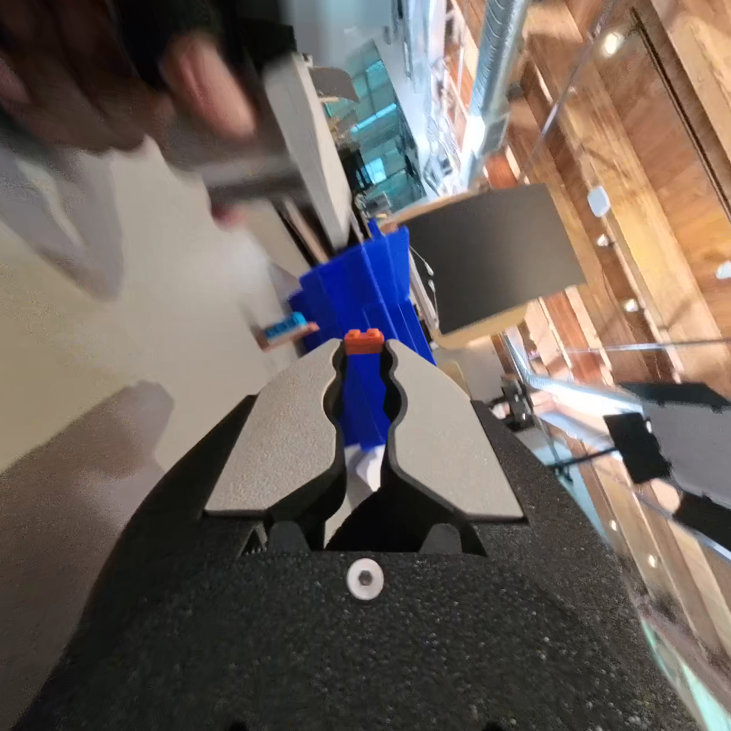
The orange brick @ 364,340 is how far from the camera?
127 mm.
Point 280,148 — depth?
111 mm.
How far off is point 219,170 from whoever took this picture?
114 mm.
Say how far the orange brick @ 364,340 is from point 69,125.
148 mm.
